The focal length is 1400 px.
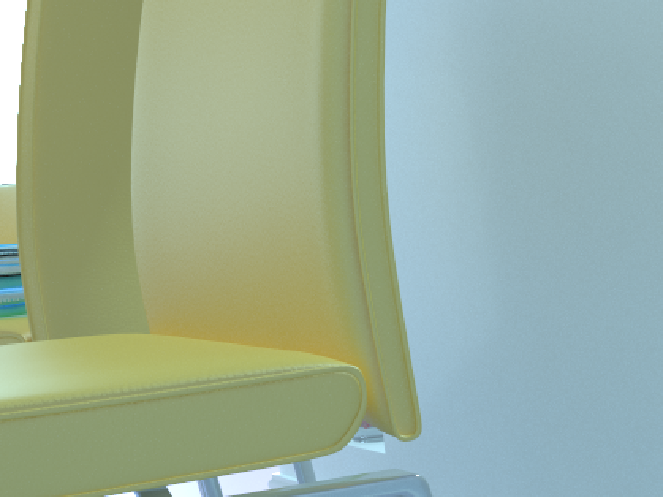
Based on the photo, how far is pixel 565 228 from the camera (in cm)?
134

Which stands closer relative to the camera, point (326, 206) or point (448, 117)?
point (326, 206)

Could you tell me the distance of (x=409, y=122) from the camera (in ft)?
5.19

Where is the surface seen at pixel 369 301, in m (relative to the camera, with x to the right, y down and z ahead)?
(0.02, 0.02, 0.63)

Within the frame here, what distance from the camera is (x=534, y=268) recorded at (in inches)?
54.8

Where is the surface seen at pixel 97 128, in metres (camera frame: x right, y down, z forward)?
(-0.19, -0.10, 1.17)

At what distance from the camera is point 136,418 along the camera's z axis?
1.91 feet

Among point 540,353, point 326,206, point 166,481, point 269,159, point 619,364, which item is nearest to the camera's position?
point 166,481

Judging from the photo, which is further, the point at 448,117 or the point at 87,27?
the point at 448,117

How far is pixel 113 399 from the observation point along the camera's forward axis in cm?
58

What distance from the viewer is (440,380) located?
1.59 metres

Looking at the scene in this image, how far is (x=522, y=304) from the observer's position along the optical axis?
142cm

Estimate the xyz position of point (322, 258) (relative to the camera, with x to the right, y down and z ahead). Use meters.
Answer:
(0.00, 0.00, 0.65)

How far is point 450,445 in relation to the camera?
62.4 inches

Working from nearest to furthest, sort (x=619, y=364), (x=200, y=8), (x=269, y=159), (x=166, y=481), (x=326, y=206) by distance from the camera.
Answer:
1. (x=166, y=481)
2. (x=326, y=206)
3. (x=269, y=159)
4. (x=200, y=8)
5. (x=619, y=364)

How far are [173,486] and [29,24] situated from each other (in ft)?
4.58

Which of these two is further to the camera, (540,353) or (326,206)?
(540,353)

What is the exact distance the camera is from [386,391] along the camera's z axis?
2.07 feet

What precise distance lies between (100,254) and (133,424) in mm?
608

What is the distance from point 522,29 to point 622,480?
44 cm

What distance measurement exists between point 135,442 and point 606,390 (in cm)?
80

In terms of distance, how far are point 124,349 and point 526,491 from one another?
2.42 ft

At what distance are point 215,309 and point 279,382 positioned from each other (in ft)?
0.78
